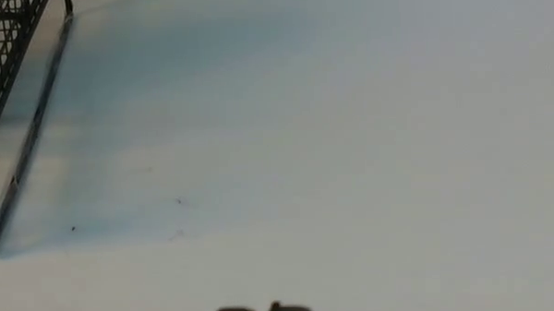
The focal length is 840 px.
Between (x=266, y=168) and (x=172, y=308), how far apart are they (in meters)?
0.101

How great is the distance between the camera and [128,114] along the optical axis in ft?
1.471

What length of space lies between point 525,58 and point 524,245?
0.544 ft

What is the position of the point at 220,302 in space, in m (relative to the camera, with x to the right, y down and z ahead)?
(-0.023, 0.059, 0.338)

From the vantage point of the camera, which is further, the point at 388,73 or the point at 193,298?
the point at 388,73

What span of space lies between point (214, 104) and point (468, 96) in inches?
5.49

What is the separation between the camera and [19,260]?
356mm

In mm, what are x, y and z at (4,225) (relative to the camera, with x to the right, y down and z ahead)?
(-124, 32, 375)

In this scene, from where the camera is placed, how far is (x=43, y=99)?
0.459m

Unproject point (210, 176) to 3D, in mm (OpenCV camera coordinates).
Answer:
(-32, 10, 405)

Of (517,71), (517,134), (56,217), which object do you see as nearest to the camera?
(56,217)

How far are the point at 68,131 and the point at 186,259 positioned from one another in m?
0.119

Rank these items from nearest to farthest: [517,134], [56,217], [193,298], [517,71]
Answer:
[193,298], [56,217], [517,134], [517,71]

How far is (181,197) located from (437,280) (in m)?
0.123

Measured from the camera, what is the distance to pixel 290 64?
0.494 meters

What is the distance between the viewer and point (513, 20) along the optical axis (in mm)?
535

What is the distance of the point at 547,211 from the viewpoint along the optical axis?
38.6 centimetres

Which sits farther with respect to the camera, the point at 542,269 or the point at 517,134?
the point at 517,134

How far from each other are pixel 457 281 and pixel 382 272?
3.0cm

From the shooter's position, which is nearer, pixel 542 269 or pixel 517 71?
pixel 542 269

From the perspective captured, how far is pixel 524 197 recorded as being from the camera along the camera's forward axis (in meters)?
0.395

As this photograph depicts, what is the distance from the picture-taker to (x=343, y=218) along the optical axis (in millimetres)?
381

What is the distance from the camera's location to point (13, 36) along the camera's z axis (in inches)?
17.26
